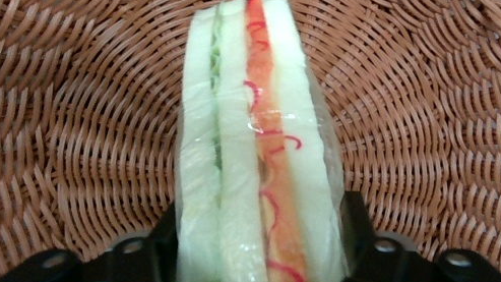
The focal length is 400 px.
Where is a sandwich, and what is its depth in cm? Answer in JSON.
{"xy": [254, 170], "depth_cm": 13.2}
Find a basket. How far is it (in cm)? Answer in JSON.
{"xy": [432, 36], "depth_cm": 20.4}
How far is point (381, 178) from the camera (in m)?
0.218
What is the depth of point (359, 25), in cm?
21.1
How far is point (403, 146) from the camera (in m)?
0.216
